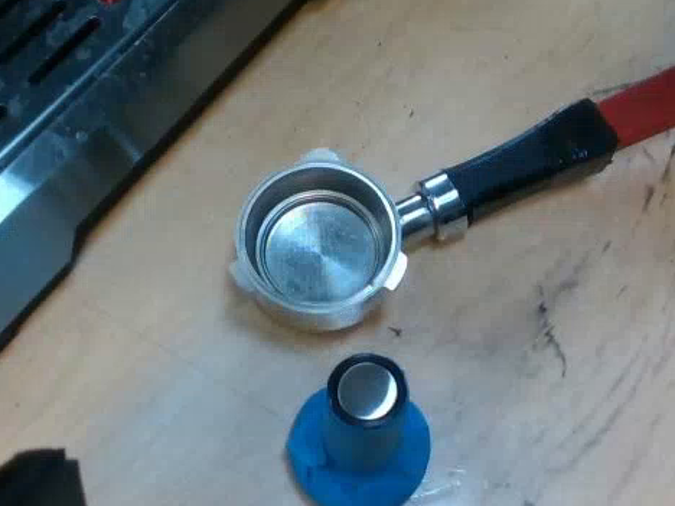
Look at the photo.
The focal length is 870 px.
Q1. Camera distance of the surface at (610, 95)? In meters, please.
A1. 0.367 meters.

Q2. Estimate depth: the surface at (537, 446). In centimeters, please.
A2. 31.9 centimeters.

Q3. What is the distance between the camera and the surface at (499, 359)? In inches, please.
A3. 13.2 inches.

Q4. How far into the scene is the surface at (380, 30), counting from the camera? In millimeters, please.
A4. 409 millimeters.

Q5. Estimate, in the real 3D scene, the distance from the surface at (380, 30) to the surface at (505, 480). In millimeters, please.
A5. 212 millimeters.

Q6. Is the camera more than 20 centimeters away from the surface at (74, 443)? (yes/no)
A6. Yes.

